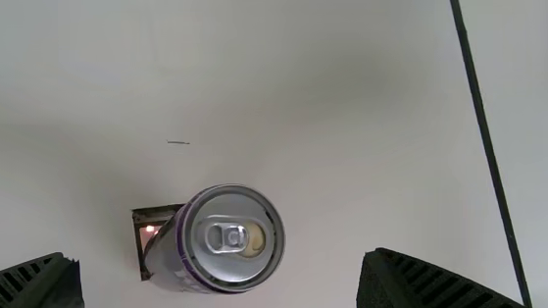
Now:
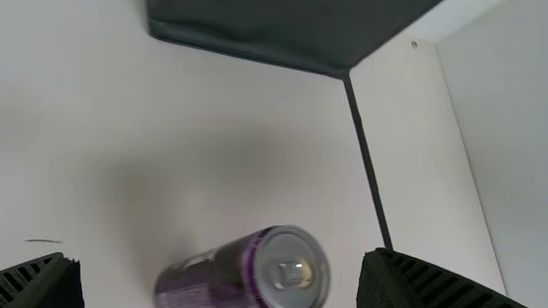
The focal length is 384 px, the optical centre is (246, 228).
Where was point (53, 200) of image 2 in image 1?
[183, 116]
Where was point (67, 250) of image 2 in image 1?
[195, 157]
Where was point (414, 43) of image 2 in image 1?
out of view
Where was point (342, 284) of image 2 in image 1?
[437, 203]
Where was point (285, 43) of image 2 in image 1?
out of view
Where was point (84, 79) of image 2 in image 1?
[201, 12]
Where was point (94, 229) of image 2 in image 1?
[216, 140]
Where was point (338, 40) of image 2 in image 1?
out of view
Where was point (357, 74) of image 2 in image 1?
out of view
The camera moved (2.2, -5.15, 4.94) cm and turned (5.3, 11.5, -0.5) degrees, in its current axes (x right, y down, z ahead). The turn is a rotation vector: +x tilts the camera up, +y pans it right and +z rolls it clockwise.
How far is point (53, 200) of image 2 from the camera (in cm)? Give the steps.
In image 1: (183, 116)
Lens distortion: small
With the camera's turn undone = (183, 116) rotated by (-5.3, -11.5, 0.5) degrees = (103, 148)
Parallax in y = 148 - 200 = -52 px
Pixels from centre = 148 - 228 = -80 px
Depth = (focal length * move down - pixels from centre * move ahead) / parallax = (384 * (-5.15) - (-80) * 4.94) / (-52) = (-1977.6 - (-395.2)) / (-52) = -1582.4 / (-52) = 30.4 cm
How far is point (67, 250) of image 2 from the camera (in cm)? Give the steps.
In image 1: (195, 157)
Lens distortion: small
With the camera's turn undone = (195, 157) rotated by (-5.3, -11.5, 0.5) degrees = (115, 190)
Parallax in y = 190 - 250 = -60 px
Pixels from centre = 190 - 228 = -38 px
Depth = (focal length * move down - pixels from centre * move ahead) / parallax = (384 * (-5.15) - (-38) * 4.94) / (-60) = (-1977.6 - (-187.72)) / (-60) = -1789.88 / (-60) = 29.8 cm
